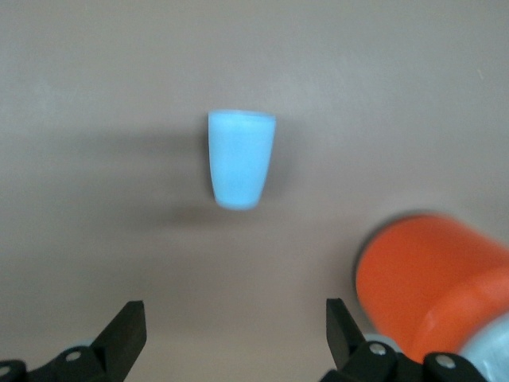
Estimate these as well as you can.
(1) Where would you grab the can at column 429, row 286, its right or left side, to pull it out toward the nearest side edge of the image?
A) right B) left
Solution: A)
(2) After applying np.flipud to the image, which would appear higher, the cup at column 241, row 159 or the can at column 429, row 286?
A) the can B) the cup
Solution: A)
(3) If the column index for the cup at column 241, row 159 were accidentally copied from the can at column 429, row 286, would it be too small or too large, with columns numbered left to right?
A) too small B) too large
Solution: B)
